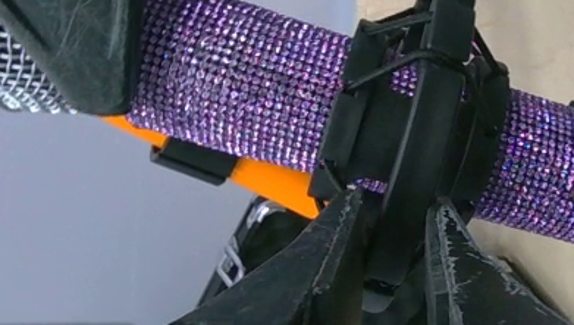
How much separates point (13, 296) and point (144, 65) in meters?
0.483

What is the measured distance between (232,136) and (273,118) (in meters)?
0.013

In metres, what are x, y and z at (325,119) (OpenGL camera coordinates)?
(0.010, 0.011, -0.158)

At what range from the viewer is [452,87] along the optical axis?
137mm

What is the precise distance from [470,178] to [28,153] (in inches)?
20.77

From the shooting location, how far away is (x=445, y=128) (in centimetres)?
13.7

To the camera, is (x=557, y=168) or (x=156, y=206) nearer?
(x=557, y=168)

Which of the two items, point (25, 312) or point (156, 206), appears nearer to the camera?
point (25, 312)

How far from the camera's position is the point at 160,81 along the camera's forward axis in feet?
0.531

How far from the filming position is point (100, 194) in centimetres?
63.2

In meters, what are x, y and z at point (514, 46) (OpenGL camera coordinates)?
(0.218, 0.111, -0.573)

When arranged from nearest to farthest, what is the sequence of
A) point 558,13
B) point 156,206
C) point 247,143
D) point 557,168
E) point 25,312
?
point 557,168 < point 247,143 < point 558,13 < point 25,312 < point 156,206

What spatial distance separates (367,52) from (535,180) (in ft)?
0.173

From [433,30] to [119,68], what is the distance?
0.234ft

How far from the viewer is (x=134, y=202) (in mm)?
647

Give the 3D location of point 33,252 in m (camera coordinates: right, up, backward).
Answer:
(-0.207, -0.073, -0.599)

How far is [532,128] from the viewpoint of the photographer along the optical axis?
14.9 cm

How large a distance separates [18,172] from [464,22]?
53.1cm

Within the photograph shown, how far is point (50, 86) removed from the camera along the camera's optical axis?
0.171 metres

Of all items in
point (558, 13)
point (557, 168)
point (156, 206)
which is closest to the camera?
point (557, 168)

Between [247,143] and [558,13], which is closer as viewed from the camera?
[247,143]

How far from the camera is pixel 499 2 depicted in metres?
0.593

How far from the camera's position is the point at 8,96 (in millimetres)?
174
